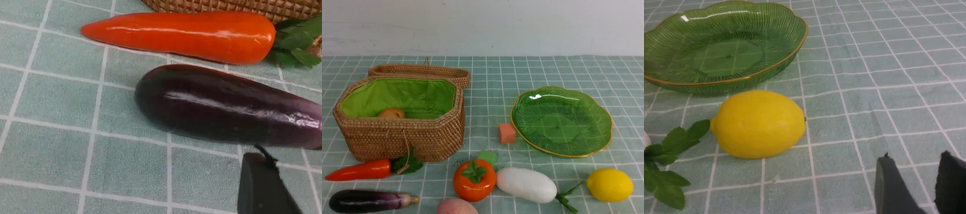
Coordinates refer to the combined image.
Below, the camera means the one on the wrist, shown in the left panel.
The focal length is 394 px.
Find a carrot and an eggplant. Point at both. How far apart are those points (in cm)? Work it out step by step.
Carrot: pixel (183, 35), depth: about 27.8 cm
Eggplant: pixel (240, 107), depth: about 22.7 cm
Offset across the image: about 5.5 cm
Depth offset = 27.8 - 22.7 = 5.1 cm
Total distance = sqrt(offset across the image^2 + depth offset^2) = sqrt(5.5^2 + 5.1^2) = 7.5 cm
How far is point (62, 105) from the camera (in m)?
0.238
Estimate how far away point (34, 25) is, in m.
0.279
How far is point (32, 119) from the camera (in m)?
0.226
